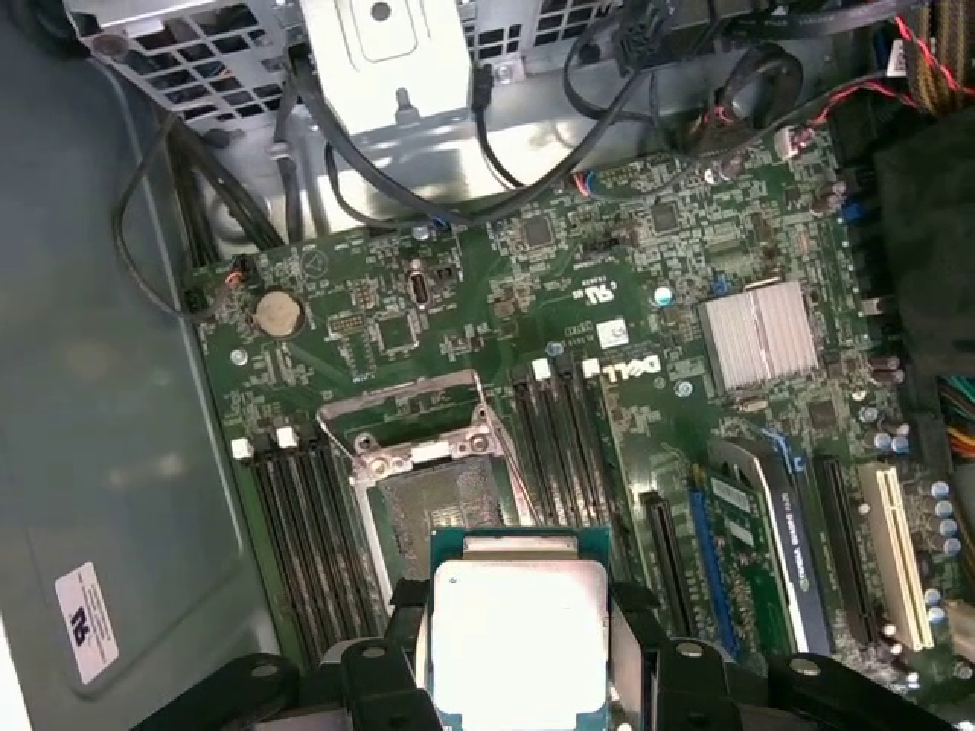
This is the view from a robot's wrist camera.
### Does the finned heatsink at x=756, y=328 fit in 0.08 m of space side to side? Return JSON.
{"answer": true}

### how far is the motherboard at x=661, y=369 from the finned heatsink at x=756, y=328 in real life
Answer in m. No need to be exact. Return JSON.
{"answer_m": 0.05}

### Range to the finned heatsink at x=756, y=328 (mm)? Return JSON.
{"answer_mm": 271}

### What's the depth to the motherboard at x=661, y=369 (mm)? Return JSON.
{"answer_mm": 282}

